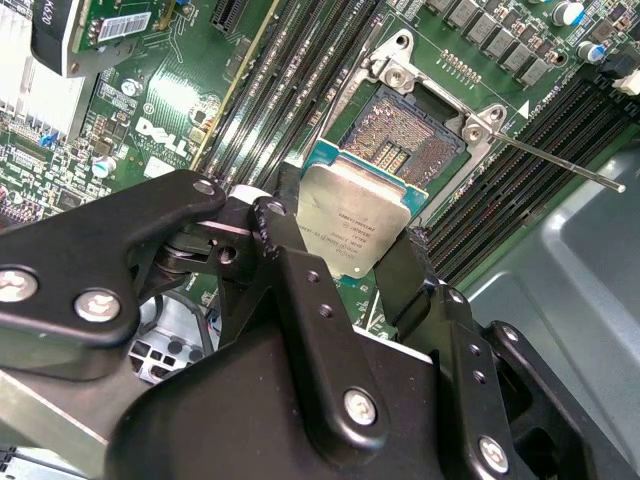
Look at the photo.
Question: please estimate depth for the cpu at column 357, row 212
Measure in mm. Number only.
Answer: 148

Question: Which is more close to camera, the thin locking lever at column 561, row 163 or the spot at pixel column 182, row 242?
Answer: spot at pixel column 182, row 242

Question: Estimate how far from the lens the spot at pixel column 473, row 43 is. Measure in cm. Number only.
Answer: 16.7

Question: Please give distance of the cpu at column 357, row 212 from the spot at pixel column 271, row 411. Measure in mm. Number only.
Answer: 97

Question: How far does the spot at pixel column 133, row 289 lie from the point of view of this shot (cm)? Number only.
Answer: 6.8

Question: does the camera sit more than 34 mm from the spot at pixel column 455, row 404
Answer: yes

